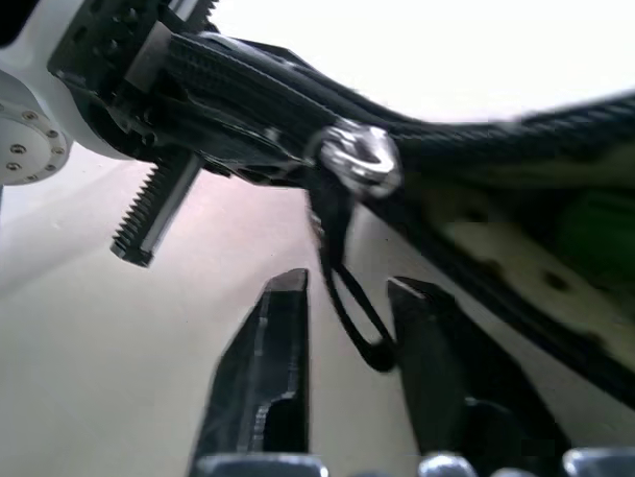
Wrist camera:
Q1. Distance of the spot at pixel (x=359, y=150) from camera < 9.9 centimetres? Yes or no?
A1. yes

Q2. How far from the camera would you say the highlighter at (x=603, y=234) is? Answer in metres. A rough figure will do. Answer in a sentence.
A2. From where the picture was taken, the highlighter at (x=603, y=234) is about 0.08 metres away.

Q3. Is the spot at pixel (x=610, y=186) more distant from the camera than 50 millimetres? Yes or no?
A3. yes

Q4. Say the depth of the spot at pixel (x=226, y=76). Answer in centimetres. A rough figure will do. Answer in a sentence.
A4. Relative to the camera, the spot at pixel (x=226, y=76) sits at a depth of 9 centimetres.

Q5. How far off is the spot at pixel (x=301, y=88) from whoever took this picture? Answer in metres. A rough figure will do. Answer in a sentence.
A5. The spot at pixel (x=301, y=88) is at a depth of 0.08 metres.

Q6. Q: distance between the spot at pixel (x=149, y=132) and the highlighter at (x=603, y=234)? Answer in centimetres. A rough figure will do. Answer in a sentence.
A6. Taking depth into account, the spot at pixel (x=149, y=132) and the highlighter at (x=603, y=234) are 12 centimetres apart.

